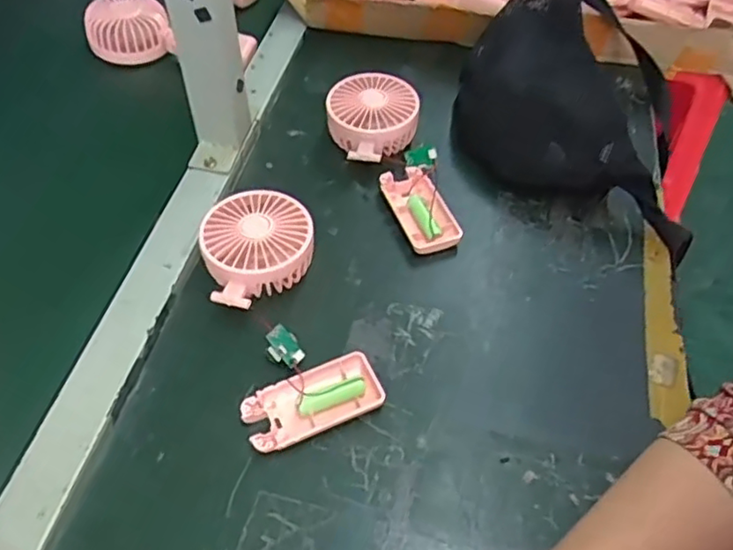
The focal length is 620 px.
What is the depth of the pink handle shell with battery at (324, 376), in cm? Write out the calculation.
Edges: (248, 440), (381, 382)
Actual size ~ 10.0 cm
Apparent size = sqrt((381 - 248)**2 + (440 - 382)**2) = 145 px
Depth = focal length * actual size / apparent size = 620 * 10.0 / 145 = 42.8 cm
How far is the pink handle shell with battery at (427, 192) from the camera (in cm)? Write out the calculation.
Edges: (390, 171), (435, 253)
Actual size ~ 8.3 cm
Apparent size = sqrt((435 - 390)**2 + (253 - 171)**2) = 94 px
Depth = focal length * actual size / apparent size = 620 * 8.3 / 94 = 54.7 cm
